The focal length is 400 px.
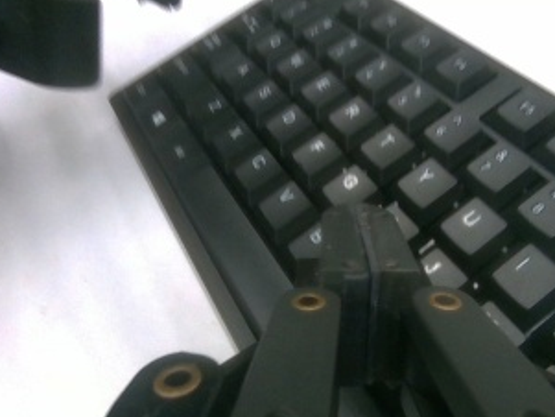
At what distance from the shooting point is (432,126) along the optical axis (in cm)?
12.6

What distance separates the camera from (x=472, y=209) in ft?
0.35

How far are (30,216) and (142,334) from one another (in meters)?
0.09

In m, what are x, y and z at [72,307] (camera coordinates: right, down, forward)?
(-0.076, 0.037, 0.159)

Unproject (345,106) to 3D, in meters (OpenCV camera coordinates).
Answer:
(0.025, -0.037, 0.142)

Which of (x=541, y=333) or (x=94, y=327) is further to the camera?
(x=94, y=327)

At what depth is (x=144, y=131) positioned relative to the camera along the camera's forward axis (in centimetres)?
17.2

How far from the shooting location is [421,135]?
127mm

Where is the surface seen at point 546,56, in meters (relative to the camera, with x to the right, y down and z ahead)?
(0.112, -0.063, 0.155)

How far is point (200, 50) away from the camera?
0.19 m

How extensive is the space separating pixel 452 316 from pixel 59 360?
0.14 metres

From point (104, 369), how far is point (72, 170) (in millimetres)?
99

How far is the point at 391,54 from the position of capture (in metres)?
0.15

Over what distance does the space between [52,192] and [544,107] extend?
20.2 cm

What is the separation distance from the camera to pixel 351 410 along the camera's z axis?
82 mm

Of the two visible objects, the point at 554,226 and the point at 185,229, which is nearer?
the point at 554,226

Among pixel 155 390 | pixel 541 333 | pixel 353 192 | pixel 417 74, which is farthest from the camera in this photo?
pixel 417 74

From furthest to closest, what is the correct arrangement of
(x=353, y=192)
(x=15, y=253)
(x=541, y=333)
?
(x=15, y=253) > (x=353, y=192) > (x=541, y=333)

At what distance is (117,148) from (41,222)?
4.5 cm

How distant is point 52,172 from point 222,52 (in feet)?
0.33

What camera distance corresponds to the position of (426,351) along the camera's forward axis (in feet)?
0.19

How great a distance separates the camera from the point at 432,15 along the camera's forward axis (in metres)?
0.19
